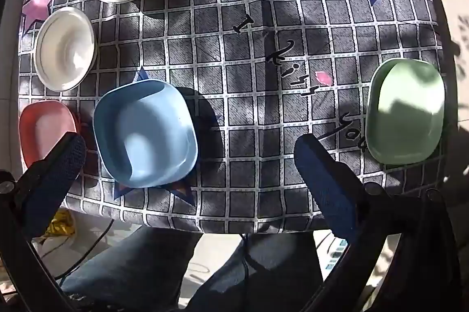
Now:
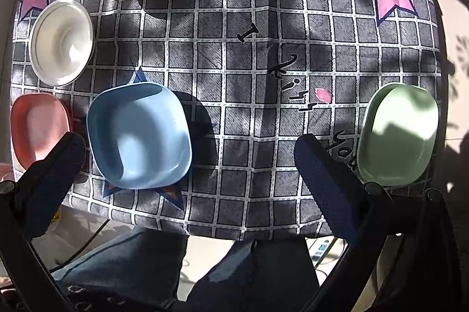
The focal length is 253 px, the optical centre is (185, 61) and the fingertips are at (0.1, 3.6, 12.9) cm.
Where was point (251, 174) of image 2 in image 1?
[259, 164]
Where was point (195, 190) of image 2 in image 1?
[205, 184]
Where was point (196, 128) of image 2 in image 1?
[200, 122]
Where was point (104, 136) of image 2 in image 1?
[110, 137]
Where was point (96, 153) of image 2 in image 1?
[104, 155]
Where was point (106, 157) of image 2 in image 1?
[113, 158]
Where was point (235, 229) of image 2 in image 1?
[248, 221]
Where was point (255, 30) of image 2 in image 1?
[250, 21]
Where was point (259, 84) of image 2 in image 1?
[259, 73]
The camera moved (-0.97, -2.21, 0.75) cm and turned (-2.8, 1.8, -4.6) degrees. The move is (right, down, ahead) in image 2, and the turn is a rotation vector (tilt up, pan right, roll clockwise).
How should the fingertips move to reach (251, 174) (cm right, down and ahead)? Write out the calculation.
Same point in image 1: (259, 164)
Lens distortion: too large to triangulate
Depth: about 28.6 cm
Right of the camera: about 8.2 cm
Down from the camera: about 14.2 cm
From the fingertips = (right, down, depth) - fingertips = (8.2, 14.2, 28.6) - (0.1, 3.6, 12.9) = (8.1, 10.6, 15.7) cm
Would closing now pinch that exact spot? no
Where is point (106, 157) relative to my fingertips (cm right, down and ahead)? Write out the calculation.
Same point in image 1: (113, 158)
Lens distortion: too large to triangulate
Depth: about 31.5 cm
Right of the camera: about -10.9 cm
Down from the camera: about 13.2 cm
From the fingertips = (right, down, depth) - fingertips = (-10.9, 13.2, 31.5) - (0.1, 3.6, 12.9) = (-11.0, 9.6, 18.6) cm
Would closing now pinch that exact spot? no
